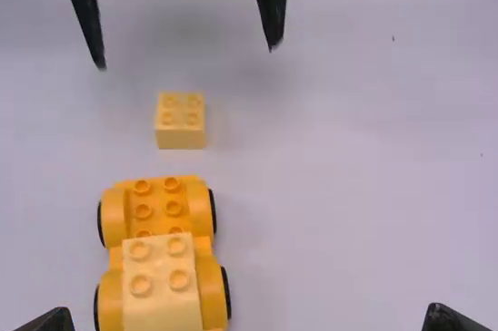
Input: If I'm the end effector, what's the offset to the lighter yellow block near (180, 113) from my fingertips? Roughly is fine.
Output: Left: 5 cm; up: 2 cm; forward: 17 cm
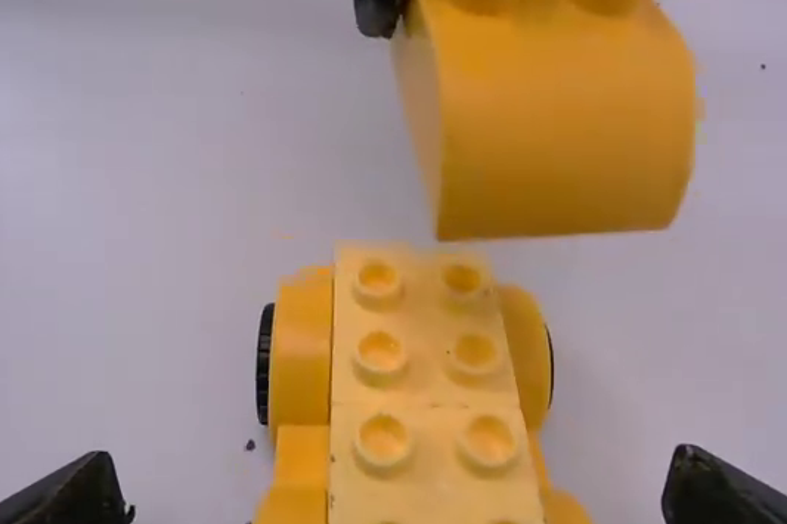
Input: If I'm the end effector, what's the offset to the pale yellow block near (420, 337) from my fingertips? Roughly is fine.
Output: Right: 0 cm; up: 2 cm; forward: 2 cm
